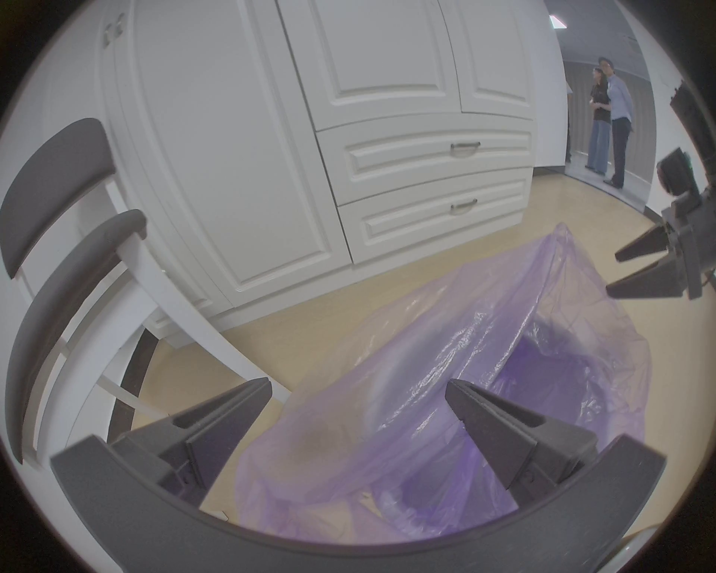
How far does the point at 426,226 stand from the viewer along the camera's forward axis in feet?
1.845

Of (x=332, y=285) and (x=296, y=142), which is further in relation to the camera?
(x=332, y=285)

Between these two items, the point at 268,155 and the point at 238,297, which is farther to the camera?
the point at 238,297

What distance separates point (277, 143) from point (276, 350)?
515mm

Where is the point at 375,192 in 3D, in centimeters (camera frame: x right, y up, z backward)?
(4.9, 24.1, -46.1)

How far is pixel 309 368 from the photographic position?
44.4 cm

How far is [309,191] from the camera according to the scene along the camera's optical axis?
1.372 ft

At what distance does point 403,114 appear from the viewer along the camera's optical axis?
35.2 centimetres

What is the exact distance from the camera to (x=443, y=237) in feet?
2.021

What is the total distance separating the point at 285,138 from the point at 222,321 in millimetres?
585

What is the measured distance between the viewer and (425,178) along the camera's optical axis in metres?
0.466

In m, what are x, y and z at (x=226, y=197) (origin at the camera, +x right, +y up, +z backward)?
(-0.297, 0.206, -0.367)

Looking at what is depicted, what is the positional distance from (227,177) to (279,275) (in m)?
0.289

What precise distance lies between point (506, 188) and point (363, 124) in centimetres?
56.9

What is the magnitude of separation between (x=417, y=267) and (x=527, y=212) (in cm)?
75.3

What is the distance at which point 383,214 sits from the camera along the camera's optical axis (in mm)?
507

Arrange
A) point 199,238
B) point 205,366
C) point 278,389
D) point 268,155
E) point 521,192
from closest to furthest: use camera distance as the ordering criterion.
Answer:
point 278,389 < point 268,155 < point 199,238 < point 205,366 < point 521,192

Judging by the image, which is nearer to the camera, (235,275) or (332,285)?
(235,275)

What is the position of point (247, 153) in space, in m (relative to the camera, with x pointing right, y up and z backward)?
(-0.231, 0.285, -0.327)

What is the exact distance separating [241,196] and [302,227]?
6.57 inches

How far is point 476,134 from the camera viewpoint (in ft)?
1.335

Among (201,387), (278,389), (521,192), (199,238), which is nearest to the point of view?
(278,389)

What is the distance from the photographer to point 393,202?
0.489 meters
